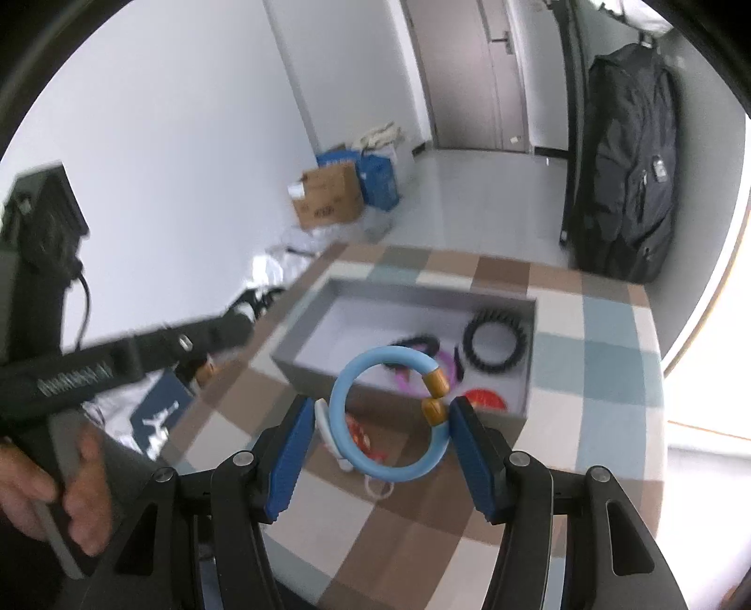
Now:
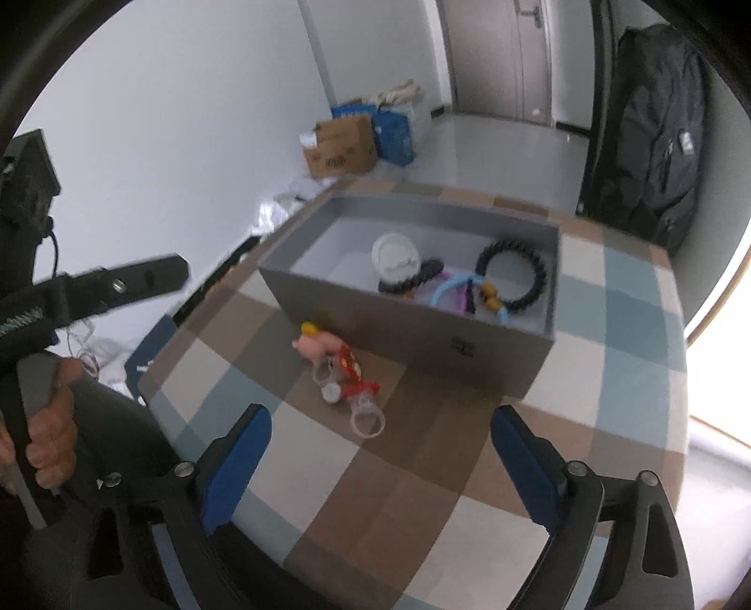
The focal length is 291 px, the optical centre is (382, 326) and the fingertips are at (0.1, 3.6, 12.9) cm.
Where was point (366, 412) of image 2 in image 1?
[377, 476]
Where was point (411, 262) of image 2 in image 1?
[405, 340]
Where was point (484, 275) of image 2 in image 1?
[471, 344]
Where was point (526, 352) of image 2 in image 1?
[505, 423]
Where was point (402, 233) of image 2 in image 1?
[395, 312]
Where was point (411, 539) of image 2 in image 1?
[423, 574]
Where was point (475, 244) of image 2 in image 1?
[462, 317]
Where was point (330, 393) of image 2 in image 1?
[345, 463]
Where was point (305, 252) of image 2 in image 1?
[310, 335]
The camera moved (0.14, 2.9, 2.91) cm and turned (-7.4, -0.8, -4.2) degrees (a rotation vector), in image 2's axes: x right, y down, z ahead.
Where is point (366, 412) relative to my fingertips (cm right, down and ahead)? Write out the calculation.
Same point in image 1: (377, 476)
Lens distortion: too large to triangulate
Depth by eye: about 16.0 cm
Right of the camera: about -0.9 cm
Down from the camera: about 4.9 cm
Offset = (right, down, depth) - fingertips = (-0.9, 4.9, 16.0) - (0.1, 3.6, 12.9) = (-1.0, 1.3, 3.1) cm
If I closed now, would that point be between the fingertips? no
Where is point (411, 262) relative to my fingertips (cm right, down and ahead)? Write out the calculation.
Same point in image 1: (405, 340)
Lens distortion: small
Corrected for the turn = (405, 340) rotated by (7.4, 0.8, 4.2) degrees = (409, 304)
Disparity in y = 304 - 262 = 42 px
Pixels from centre = 304 - 326 = -22 px
Depth = (focal length * move down - pixels from centre * move ahead) / disparity = (291 * 2.9 - (-22) * 2.91) / 42 = (843.9 - (-64.02)) / 42 = 907.92 / 42 = 21.6 cm
Right of the camera: about 2.2 cm
Down from the camera: about -4.9 cm
Offset = (right, down, depth) - fingertips = (2.2, -4.9, 21.6) - (0.1, 3.6, 12.9) = (2.1, -8.5, 8.7) cm
If I closed now, would that point be between the fingertips? no
